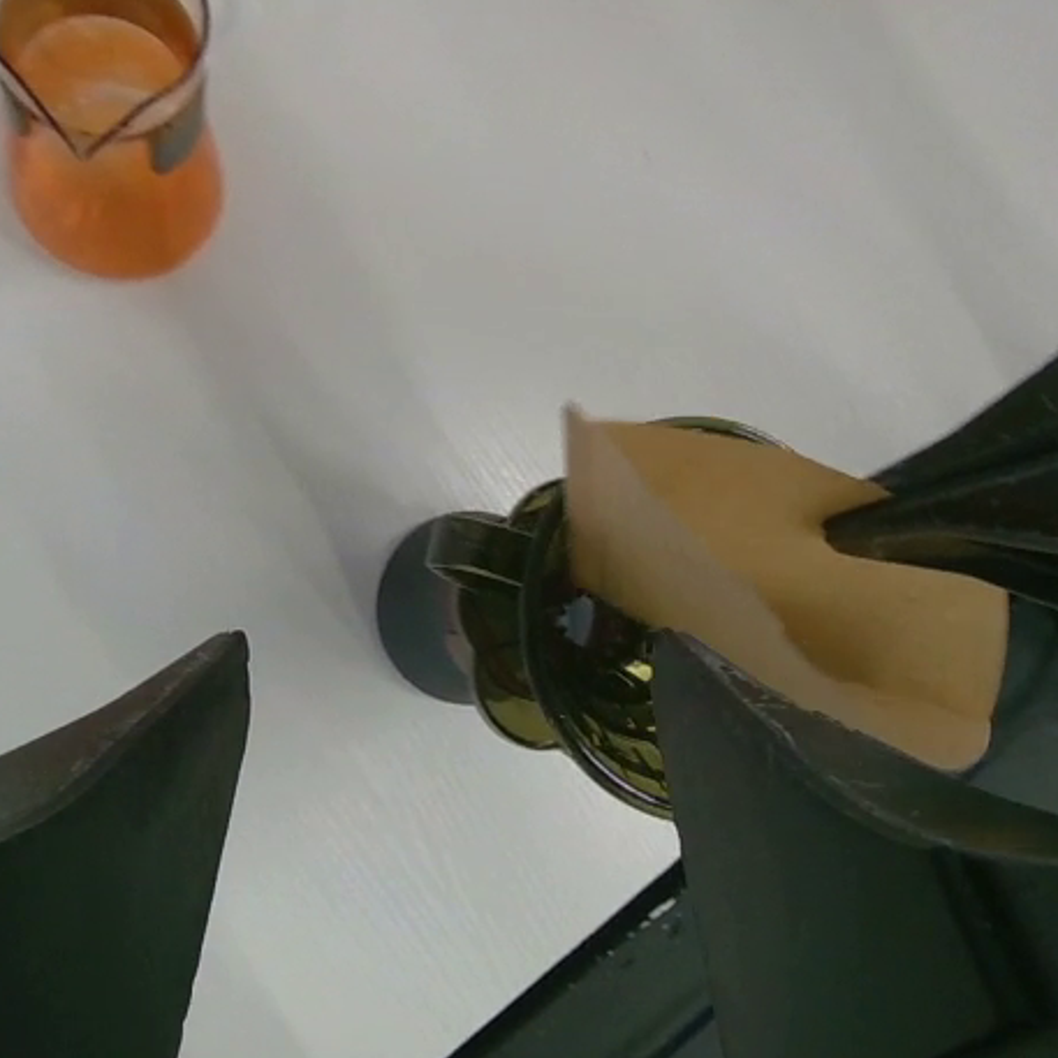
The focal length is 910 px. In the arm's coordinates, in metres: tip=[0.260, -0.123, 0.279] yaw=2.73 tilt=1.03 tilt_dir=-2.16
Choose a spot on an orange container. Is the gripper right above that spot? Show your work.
Orange container: at (105, 116)
Where the gripper would land: (290, 650)
Offset right in the image ≈ -0.076 m
Offset up in the image ≈ 0.183 m
Image right, in the arm's axes = (cos(yaw), sin(yaw)) = (cos(2.73), sin(2.73)) = (-0.916, 0.400)
Image up, in the arm's axes = (-sin(yaw), cos(yaw)) = (-0.400, -0.916)
Move = offset right × image right + offset up × image up = -0.076 × (-0.916, 0.400) + 0.183 × (-0.400, -0.916) = (-0.004, -0.198) m
Goal = tip + move = (0.260, -0.123) + (-0.004, -0.198) = (0.256, -0.321) m
Distance to move = √((-0.004)² + (-0.198)²) = 0.198 m
Lined up (within 0.02 m)? 0.198 ≥ 0.02, so no
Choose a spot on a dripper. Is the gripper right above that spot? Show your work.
Dripper: at (603, 707)
Where the gripper would land: (290, 650)
Offset right in the image ≈ 0.060 m
Offset up in the image ≈ -0.015 m
Image right, in the arm's axes = (cos(yaw), sin(yaw)) = (cos(2.73), sin(2.73)) = (-0.916, 0.400)
Image up, in the arm's axes = (-sin(yaw), cos(yaw)) = (-0.400, -0.916)
Move = offset right × image right + offset up × image up = 0.060 × (-0.916, 0.400) + (-0.015) × (-0.400, -0.916) = (-0.049, 0.038) m
Goal = tip + move = (0.260, -0.123) + (-0.049, 0.038) = (0.211, -0.085) m
Distance to move = √((-0.049)² + 0.038²) = 0.062 m
Lined up (within 0.02 m)? 0.062 ≥ 0.02, so no
